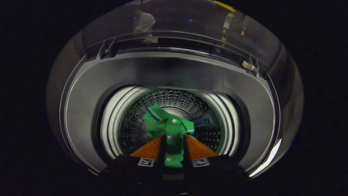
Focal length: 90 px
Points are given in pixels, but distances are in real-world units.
The spot at (115, 52) and the spot at (116, 56) are 15 mm apart.
Out of the spot at (110, 101) and the spot at (115, 52), the one further from the camera is the spot at (110, 101).
The camera sees the spot at (116, 56) at a depth of 88 mm.
